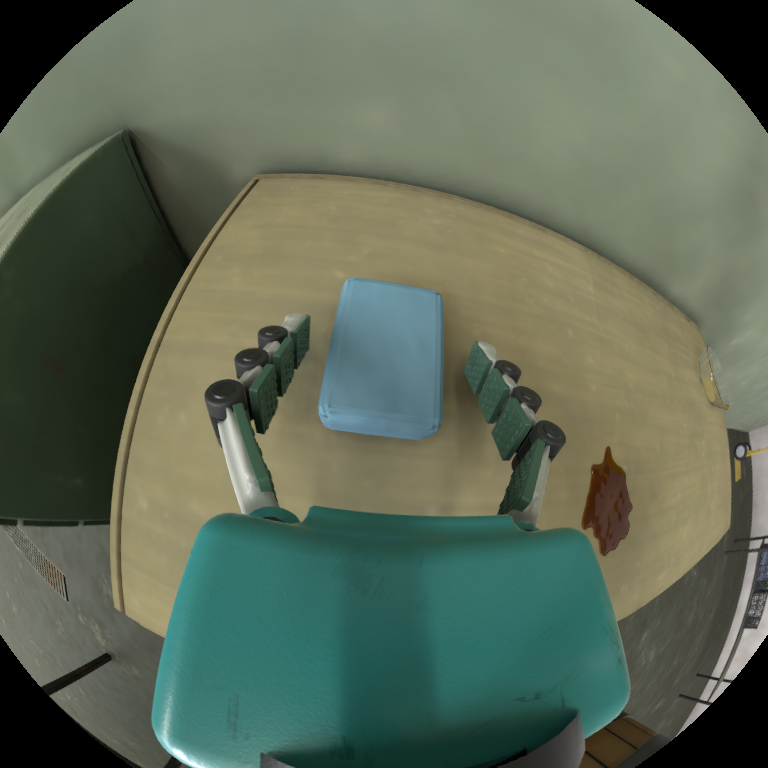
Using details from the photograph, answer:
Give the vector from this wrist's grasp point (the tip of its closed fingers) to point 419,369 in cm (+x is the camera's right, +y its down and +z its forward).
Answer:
(1.6, 0.9, 0.6)

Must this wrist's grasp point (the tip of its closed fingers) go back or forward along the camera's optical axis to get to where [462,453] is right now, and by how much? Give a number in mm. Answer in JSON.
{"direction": "forward", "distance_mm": 29}

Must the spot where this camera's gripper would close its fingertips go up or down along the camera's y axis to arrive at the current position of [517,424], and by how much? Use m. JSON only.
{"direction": "down", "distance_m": 0.034}

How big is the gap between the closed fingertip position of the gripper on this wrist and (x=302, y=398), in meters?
0.07

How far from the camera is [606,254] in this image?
31.7 centimetres

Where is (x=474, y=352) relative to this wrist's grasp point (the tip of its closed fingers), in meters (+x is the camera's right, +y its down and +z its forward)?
(0.048, -0.001, 0.005)

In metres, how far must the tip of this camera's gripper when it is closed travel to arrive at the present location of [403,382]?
0.02

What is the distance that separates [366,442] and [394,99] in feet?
1.12

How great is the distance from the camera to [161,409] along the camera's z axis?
0.513 ft

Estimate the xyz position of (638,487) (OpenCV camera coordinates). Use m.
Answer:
(0.264, 0.107, 0.185)

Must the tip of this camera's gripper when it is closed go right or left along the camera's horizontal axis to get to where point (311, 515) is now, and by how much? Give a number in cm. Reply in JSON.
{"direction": "left", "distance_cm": 1.8}

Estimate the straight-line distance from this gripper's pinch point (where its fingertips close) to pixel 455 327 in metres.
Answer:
0.09

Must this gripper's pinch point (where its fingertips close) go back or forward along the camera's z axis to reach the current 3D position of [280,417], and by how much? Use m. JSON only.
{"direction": "forward", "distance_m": 0.021}

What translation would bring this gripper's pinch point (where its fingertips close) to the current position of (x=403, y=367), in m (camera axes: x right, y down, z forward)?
(0.007, 0.008, 0.005)

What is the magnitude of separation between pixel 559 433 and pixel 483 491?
3.71 inches

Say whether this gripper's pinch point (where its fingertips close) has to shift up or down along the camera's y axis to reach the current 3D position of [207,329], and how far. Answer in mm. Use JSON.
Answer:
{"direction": "up", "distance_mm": 25}

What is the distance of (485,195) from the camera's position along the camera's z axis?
289 mm

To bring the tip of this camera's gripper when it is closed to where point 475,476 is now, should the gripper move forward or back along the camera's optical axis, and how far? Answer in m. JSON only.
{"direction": "forward", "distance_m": 0.024}

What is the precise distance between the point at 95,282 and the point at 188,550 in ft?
1.21

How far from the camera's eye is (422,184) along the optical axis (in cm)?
29.0
